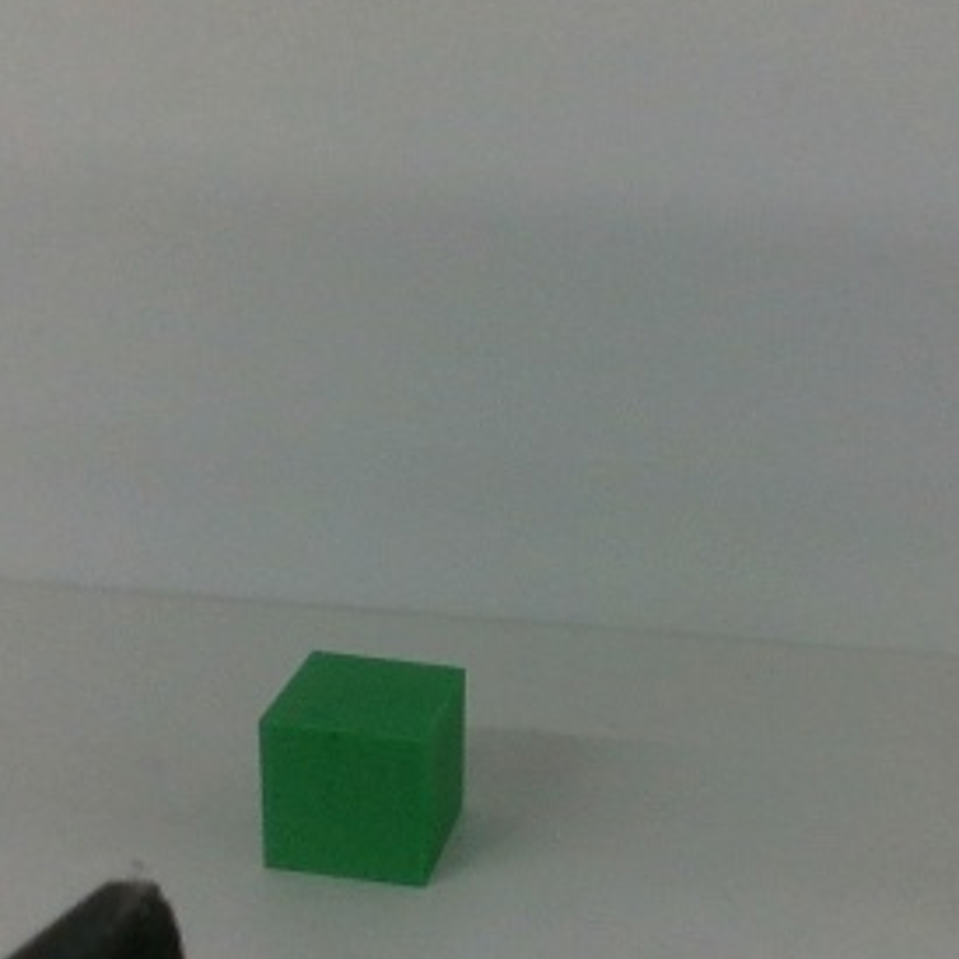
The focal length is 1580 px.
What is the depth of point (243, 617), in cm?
64.3
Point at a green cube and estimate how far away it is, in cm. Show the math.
Pixel: (362, 764)
Endpoints: (348, 877), (373, 658)
Span in pixels = √((373 - 348)² + (877 - 658)²) = 220 px
Physical span ≈ 6.9 cm
Depth = focal length × physical span / span in pixels = 1580 × 6.9 / 220 = 49.6 cm
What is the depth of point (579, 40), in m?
0.57
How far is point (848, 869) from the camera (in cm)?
50.4
